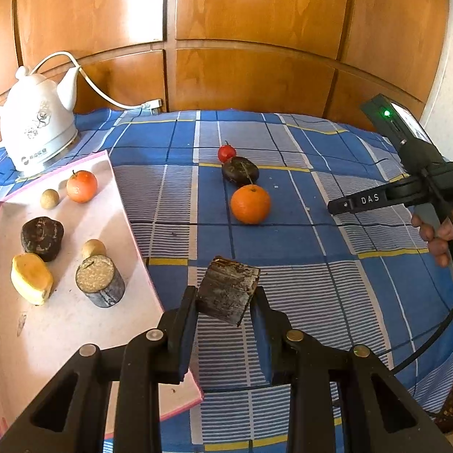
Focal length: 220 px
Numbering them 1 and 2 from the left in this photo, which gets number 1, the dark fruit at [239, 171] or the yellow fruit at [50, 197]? the yellow fruit
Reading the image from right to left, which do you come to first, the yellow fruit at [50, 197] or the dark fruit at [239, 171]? the dark fruit
